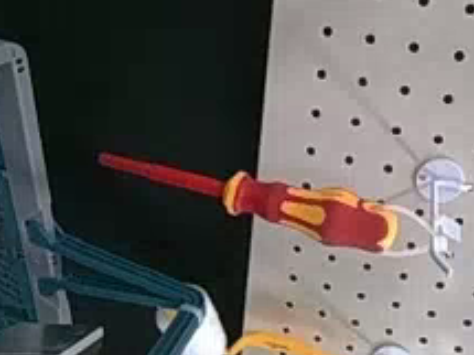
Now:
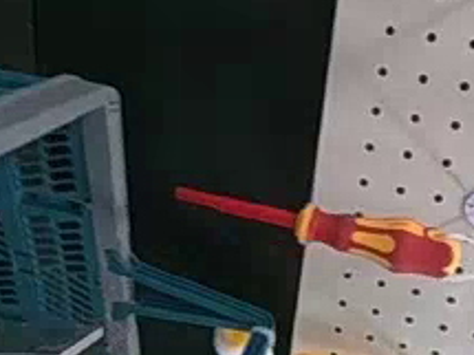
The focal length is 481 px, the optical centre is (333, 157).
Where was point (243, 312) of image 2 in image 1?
[173, 289]
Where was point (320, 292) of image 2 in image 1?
[270, 265]
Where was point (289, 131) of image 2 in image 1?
[233, 96]
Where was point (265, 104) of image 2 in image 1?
[207, 67]
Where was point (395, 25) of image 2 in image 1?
out of view
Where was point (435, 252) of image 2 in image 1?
[368, 225]
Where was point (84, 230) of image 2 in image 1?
[2, 200]
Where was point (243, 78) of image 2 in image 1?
[183, 38]
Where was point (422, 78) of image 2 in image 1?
[369, 38]
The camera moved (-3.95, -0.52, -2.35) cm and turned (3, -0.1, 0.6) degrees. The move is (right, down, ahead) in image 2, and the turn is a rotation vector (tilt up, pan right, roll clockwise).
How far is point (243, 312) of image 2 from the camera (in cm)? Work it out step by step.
Match in image 1: (173, 289)
Lens distortion: small
Corrected for the turn = (173, 289) rotated by (-3, 0.1, -0.6) degrees = (173, 318)
Shift in x = 173 − 243 = -70 px
Pixels from centre = 173 − 333 = -160 px
Depth = (focal length × move right − pixels from centre × move ahead) ÷ shift = (481 × (-3.95) − (-160) × (-2.35)) ÷ (-70) = (-1899.95 − 376) ÷ (-70) = -2275.95 ÷ (-70) = 32.5 cm
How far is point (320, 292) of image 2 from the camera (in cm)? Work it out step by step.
Match in image 1: (270, 265)
Lens distortion: small
Corrected for the turn = (270, 265) rotated by (-3, 0.1, -0.6) degrees = (271, 292)
Shift in x = 271 − 320 = -49 px
Pixels from centre = 271 − 333 = -62 px
Depth = (focal length × move right − pixels from centre × move ahead) ÷ shift = (481 × (-3.95) − (-62) × (-2.35)) ÷ (-49) = (-1899.95 − 145.7) ÷ (-49) = -2045.65 ÷ (-49) = 41.7 cm
